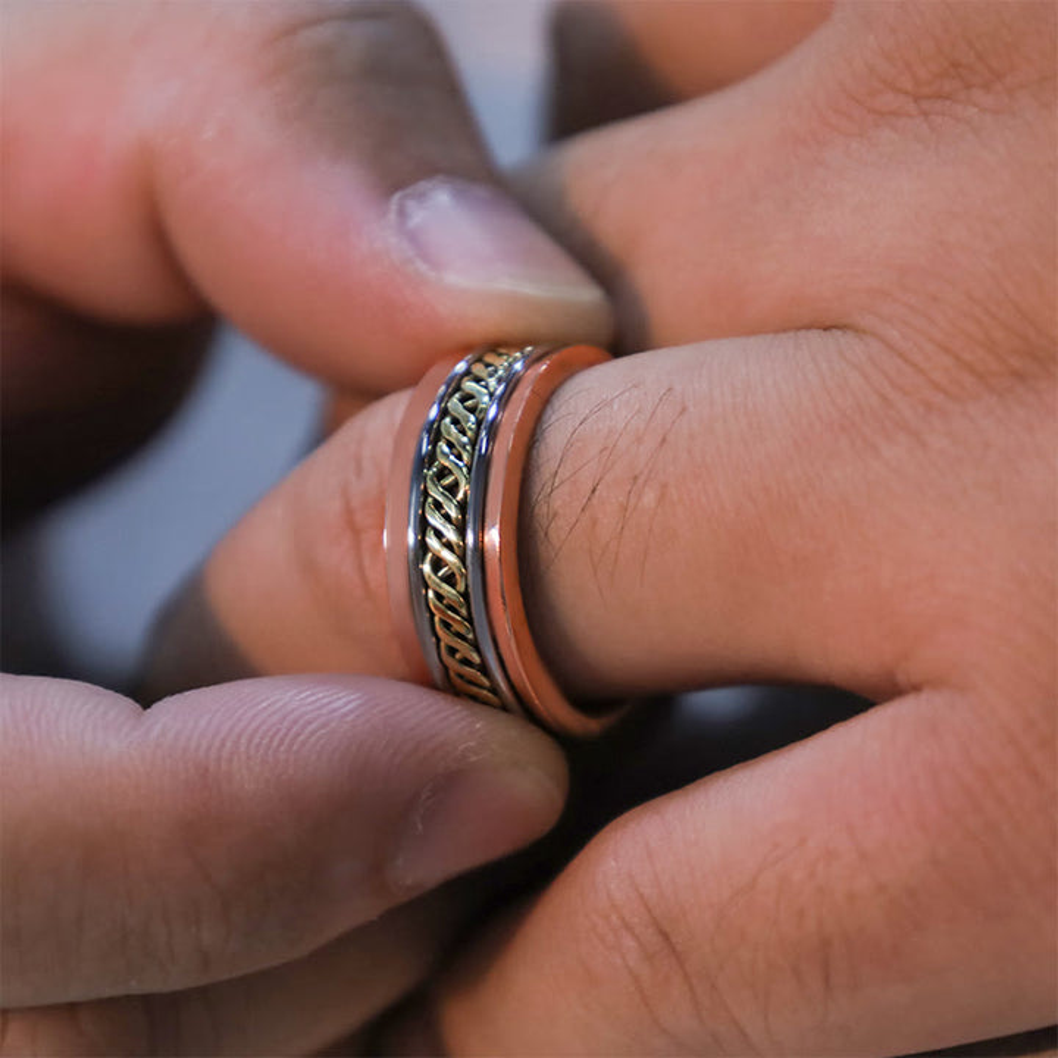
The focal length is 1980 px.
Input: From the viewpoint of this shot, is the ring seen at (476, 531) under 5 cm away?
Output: no
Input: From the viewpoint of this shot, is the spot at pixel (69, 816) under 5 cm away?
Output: no
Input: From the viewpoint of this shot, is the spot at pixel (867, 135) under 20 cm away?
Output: yes
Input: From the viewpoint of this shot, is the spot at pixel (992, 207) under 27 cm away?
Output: yes
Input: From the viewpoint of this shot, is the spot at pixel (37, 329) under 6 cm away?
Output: no
